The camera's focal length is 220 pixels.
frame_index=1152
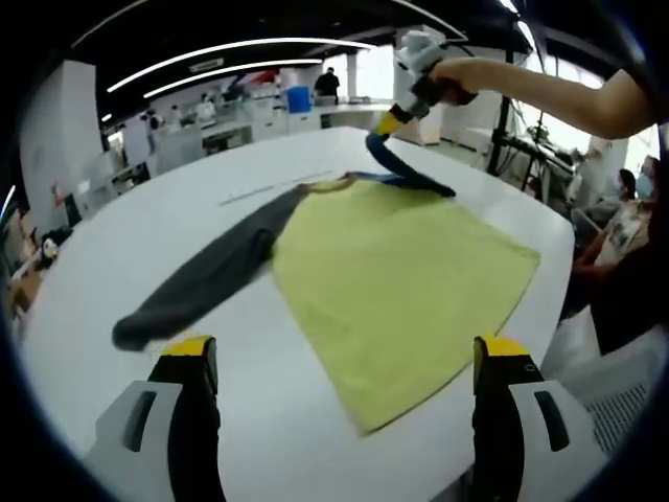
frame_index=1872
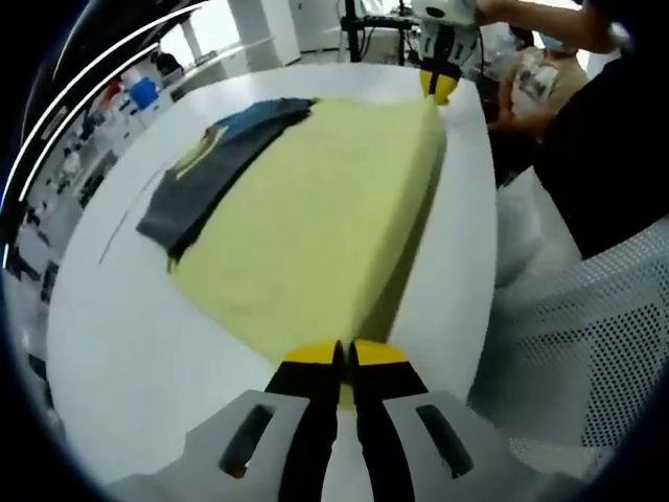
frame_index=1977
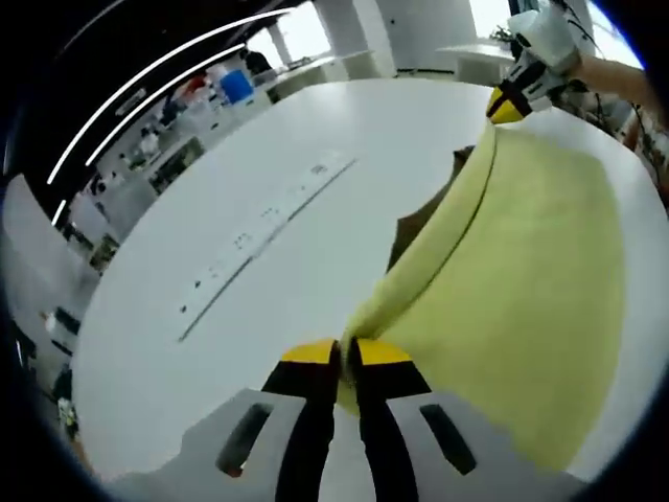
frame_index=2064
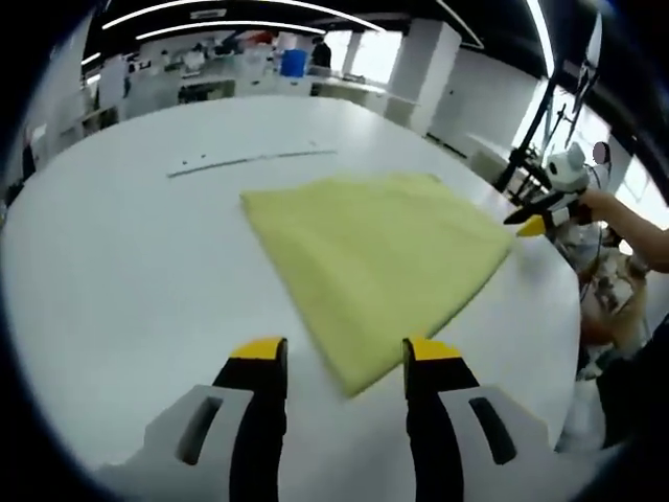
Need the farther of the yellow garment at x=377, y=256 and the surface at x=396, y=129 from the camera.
surface at x=396, y=129
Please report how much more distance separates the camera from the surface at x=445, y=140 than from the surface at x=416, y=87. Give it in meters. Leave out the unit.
0.923
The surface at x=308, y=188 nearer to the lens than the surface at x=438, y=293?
no
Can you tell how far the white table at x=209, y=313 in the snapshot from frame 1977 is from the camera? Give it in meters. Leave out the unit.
0.179
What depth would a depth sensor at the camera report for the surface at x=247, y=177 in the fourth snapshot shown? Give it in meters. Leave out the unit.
0.261
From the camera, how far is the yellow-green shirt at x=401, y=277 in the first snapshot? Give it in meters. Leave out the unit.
0.258
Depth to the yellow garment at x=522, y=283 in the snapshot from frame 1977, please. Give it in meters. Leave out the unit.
0.109
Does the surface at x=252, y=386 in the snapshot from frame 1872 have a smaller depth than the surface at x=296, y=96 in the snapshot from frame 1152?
yes
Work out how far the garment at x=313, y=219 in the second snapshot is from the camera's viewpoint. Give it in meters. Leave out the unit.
0.188
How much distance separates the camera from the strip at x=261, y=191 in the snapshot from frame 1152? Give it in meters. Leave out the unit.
0.460
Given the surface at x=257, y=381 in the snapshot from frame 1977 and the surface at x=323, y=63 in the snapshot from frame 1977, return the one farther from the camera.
surface at x=323, y=63 in the snapshot from frame 1977
